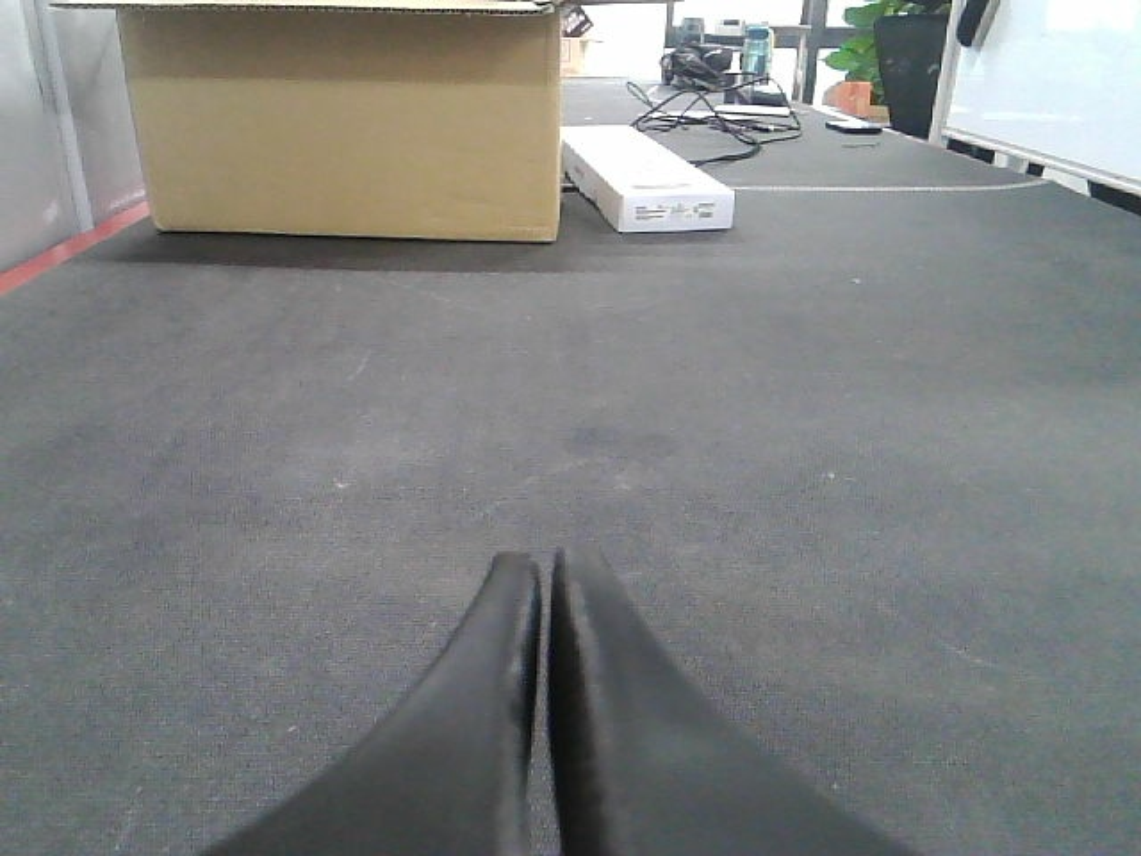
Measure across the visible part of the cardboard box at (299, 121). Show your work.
Actual span ≈ 45.1 cm
Edges: (134, 121), (560, 121)
Span in the image = 560 − 134 = 426 px
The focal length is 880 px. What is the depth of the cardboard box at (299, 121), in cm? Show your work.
Distance = focal length × actual span ÷ span in the image = 880 × 45.1 ÷ 426 = 93.2 cm
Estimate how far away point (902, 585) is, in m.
0.414
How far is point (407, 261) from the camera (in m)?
0.921
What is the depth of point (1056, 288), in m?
0.861
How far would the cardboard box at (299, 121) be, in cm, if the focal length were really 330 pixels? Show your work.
Distance = focal length × actual span ÷ span in the image = 330 × 45.1 ÷ 426 = 34.9 cm
